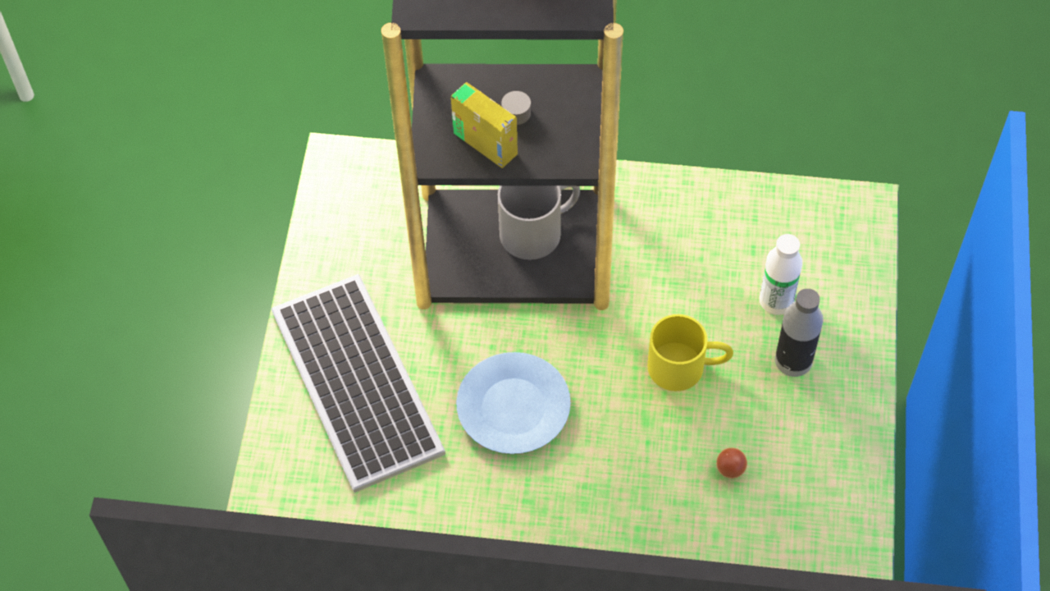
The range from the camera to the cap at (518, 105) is 225 cm.
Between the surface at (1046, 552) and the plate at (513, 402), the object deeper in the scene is the surface at (1046, 552).
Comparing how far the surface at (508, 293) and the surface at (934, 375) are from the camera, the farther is the surface at (934, 375).
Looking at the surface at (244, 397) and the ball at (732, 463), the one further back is the surface at (244, 397).
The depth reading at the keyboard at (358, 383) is 240 cm.
